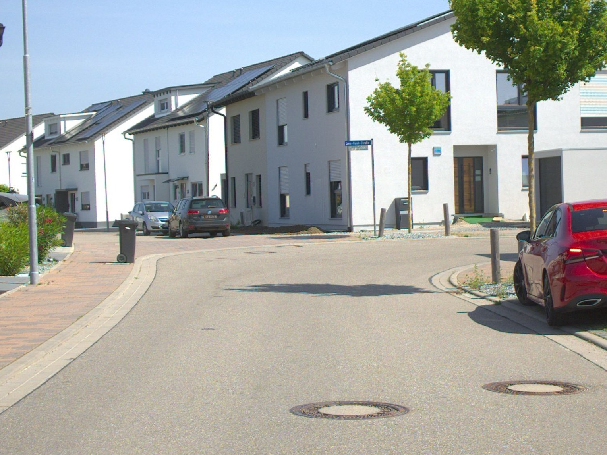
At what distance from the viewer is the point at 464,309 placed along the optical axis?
61.1 feet

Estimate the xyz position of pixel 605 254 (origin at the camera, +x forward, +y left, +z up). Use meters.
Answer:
(14.75, -3.28, -0.30)

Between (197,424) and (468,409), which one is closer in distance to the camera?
(197,424)

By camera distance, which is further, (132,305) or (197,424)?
(132,305)

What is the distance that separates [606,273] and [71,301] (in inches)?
312

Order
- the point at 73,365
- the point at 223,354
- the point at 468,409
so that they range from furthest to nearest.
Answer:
the point at 223,354 → the point at 73,365 → the point at 468,409

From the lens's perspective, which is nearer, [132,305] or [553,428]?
[553,428]

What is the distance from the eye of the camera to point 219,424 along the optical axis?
920 cm

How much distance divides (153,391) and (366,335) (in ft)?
15.1

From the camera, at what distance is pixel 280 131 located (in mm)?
58483

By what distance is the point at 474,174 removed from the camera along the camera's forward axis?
49.7 metres

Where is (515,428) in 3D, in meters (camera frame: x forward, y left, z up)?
(9.14, -1.42, -1.34)

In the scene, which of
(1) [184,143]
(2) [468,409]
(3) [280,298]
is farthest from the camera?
(1) [184,143]

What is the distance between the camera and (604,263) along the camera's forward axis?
14781 mm

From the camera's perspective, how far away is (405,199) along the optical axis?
4810 centimetres

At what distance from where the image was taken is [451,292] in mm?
21866

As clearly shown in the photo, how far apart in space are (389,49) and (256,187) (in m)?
16.6

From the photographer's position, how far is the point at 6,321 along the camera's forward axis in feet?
53.5

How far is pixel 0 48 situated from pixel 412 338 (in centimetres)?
2641

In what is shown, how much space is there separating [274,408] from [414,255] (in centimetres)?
2251

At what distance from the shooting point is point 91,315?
1704 centimetres

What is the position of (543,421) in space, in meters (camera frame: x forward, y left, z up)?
(9.44, -1.67, -1.34)

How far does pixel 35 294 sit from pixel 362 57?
28486 mm
